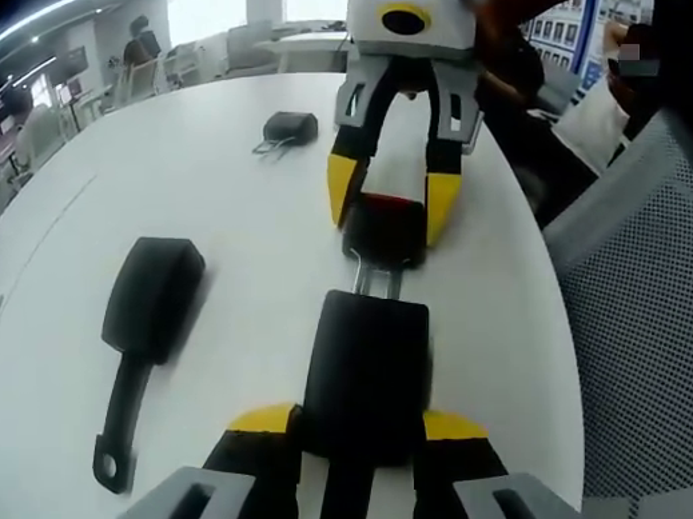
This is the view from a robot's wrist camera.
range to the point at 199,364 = 13 cm.
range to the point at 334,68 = 181 cm.
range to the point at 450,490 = 5 cm.
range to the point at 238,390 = 12 cm.
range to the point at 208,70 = 281 cm.
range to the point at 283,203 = 22 cm.
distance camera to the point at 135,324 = 12 cm.
